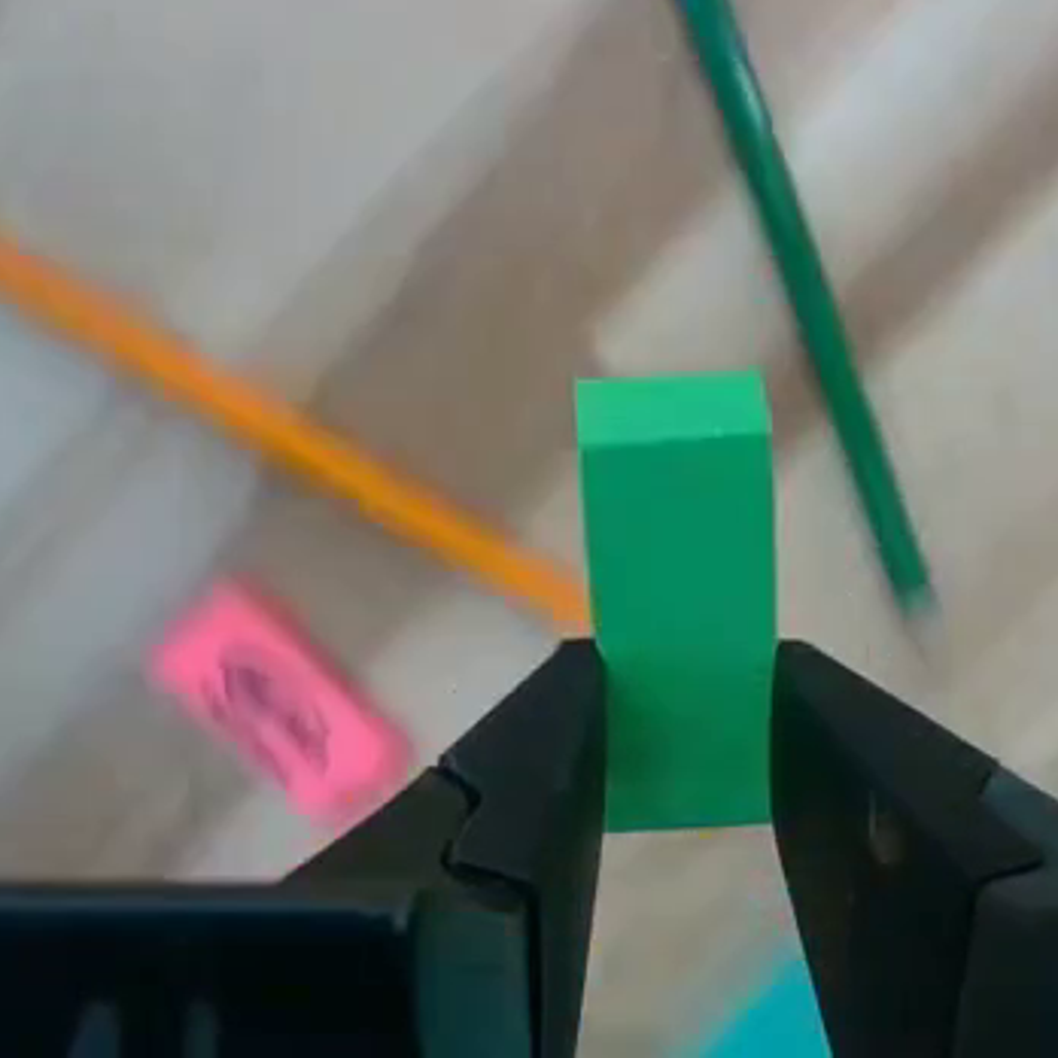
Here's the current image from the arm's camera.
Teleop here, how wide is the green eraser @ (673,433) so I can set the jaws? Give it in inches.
0.7 inches
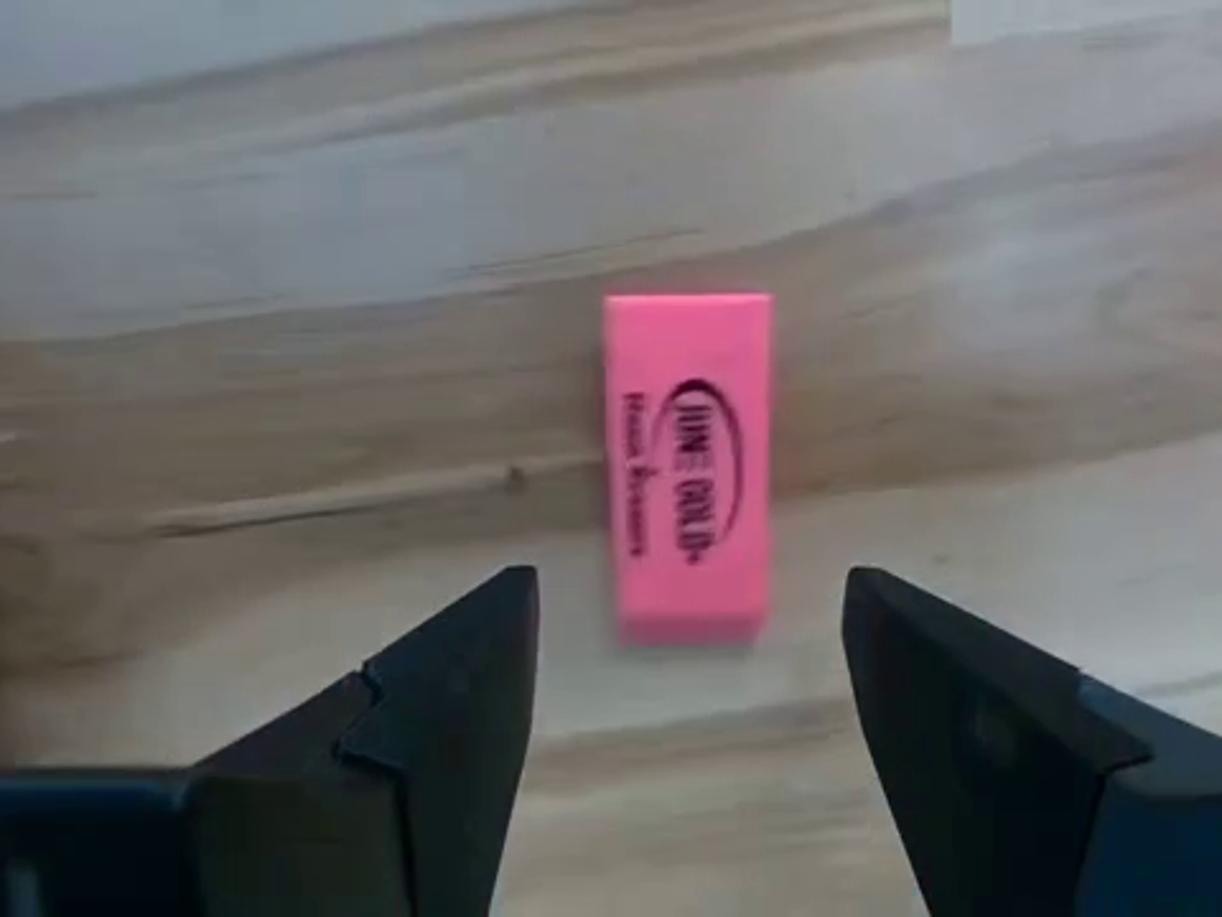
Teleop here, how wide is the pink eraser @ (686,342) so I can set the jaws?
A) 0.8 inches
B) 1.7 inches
A)
